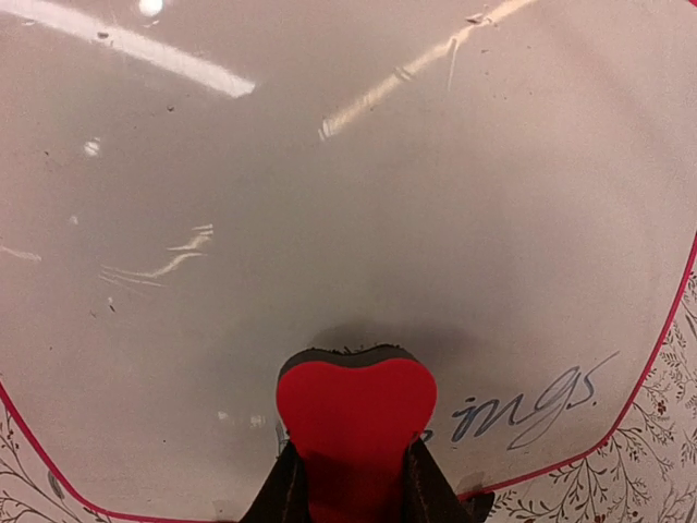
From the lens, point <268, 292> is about 11.0 centimetres away.
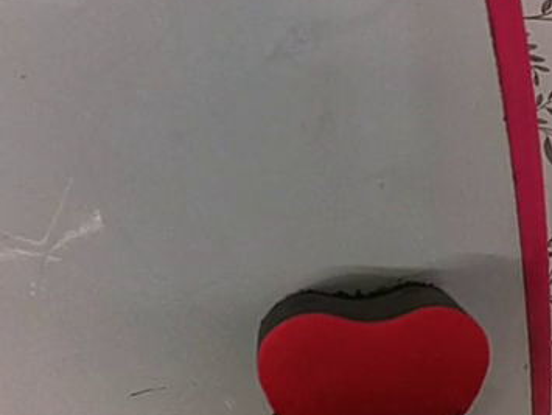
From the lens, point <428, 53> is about 7.3 centimetres away.
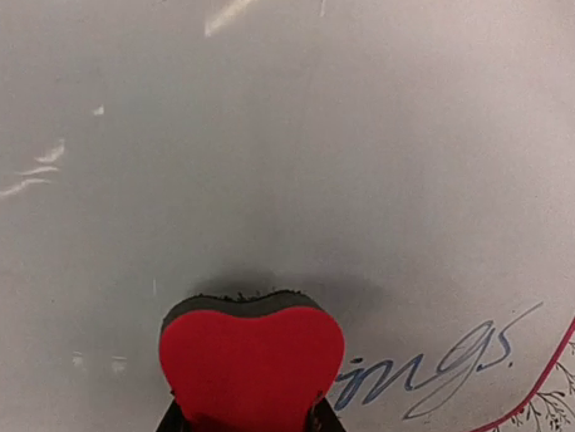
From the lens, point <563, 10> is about 9.9 centimetres away.
